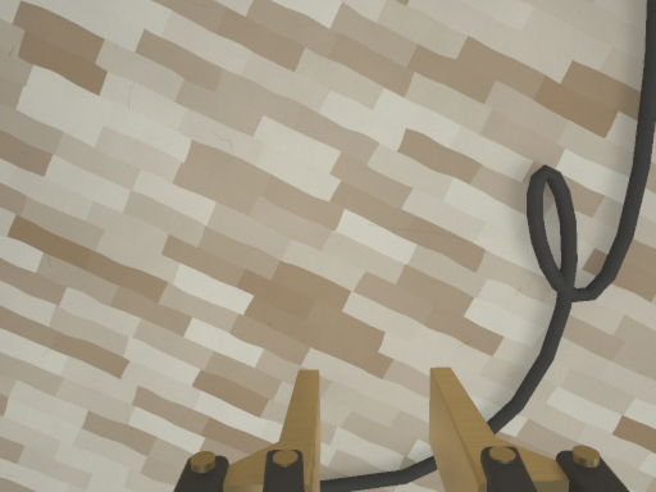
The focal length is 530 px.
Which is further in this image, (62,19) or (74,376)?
(74,376)

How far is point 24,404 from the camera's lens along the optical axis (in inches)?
9.45

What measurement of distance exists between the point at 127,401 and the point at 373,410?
0.11 m

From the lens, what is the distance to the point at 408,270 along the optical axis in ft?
0.74

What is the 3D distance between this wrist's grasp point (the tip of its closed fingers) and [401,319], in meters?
0.09

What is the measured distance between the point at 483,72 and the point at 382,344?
11.9cm

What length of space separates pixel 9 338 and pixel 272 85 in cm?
15.8

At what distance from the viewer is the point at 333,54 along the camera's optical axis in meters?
0.21

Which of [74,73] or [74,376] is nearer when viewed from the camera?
[74,73]

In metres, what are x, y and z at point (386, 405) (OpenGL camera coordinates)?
(0.026, -0.071, -0.239)

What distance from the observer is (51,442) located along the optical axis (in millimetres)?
244

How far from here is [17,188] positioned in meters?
0.22

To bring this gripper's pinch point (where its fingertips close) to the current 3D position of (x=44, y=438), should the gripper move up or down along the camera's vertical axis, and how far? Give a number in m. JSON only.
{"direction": "down", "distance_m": 0.045}

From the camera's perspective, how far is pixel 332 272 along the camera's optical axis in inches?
8.87

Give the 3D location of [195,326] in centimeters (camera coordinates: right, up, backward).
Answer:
(-5.7, -3.5, -23.1)

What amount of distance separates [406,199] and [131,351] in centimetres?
13.6

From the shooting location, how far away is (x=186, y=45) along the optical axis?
0.676 feet

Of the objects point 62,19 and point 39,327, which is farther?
point 39,327

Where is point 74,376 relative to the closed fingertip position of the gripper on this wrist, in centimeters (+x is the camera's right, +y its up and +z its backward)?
(-12.5, -1.5, -9.4)

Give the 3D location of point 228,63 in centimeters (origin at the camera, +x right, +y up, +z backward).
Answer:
(-3.9, 7.1, -20.7)

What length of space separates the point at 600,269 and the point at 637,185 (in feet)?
0.12

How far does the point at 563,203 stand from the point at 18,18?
8.80 inches

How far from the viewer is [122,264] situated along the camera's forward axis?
0.23m

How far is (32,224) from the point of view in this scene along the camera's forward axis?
22.2 cm
